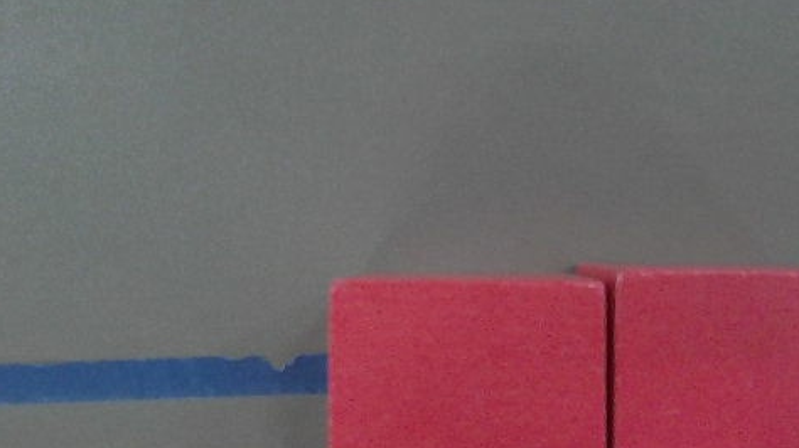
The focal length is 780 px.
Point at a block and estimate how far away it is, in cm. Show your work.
Pixel: (471, 378)
Edges: (329, 413), (604, 413)
Size in the image = 604 - 329 = 275 px
Real size ~ 5.0 cm
Distance from the camera = focal length * real size / size in the image = 780 * 5.0 / 275 = 14.2 cm
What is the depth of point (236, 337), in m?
0.192
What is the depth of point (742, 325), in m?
0.144
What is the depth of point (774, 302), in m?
0.144
